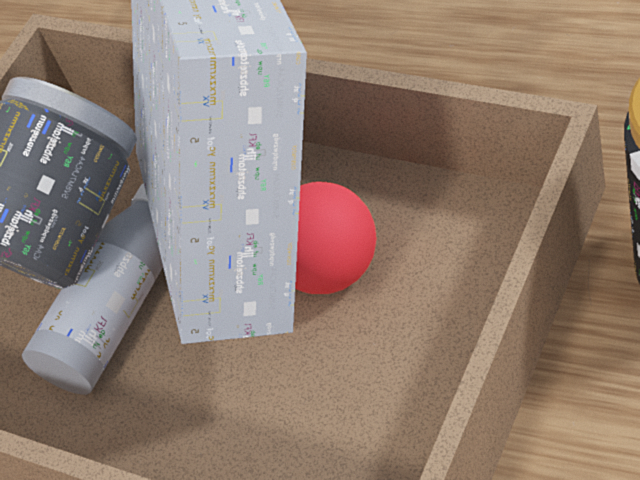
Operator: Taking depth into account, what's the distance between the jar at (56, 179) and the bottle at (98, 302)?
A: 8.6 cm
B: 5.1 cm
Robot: A: 8.6 cm
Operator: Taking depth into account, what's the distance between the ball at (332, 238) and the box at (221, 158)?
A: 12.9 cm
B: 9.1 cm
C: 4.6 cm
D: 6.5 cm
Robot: A: 12.9 cm
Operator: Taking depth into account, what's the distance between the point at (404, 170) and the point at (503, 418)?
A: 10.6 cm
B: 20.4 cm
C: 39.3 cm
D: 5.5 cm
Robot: B: 20.4 cm
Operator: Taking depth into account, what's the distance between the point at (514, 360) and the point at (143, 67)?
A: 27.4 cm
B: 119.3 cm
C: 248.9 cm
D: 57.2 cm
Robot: A: 27.4 cm
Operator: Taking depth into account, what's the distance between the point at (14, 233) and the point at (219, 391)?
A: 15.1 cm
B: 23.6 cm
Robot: A: 15.1 cm
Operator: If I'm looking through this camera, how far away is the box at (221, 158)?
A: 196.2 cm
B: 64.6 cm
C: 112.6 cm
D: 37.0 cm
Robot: B: 64.6 cm
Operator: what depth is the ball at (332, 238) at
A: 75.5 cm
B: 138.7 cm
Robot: A: 75.5 cm
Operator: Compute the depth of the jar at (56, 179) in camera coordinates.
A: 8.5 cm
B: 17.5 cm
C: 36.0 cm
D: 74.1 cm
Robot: D: 74.1 cm
